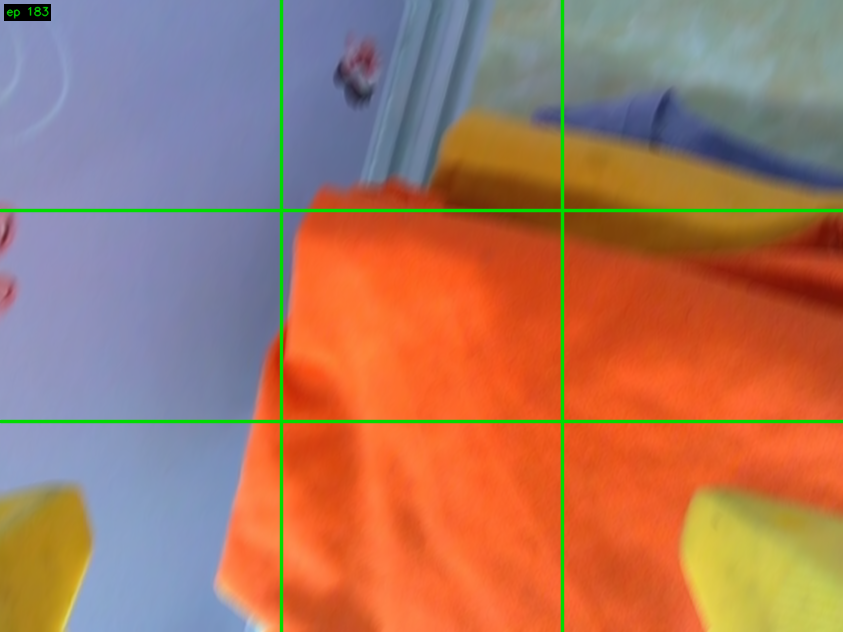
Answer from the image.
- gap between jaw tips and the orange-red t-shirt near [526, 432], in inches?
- 3.8 inches
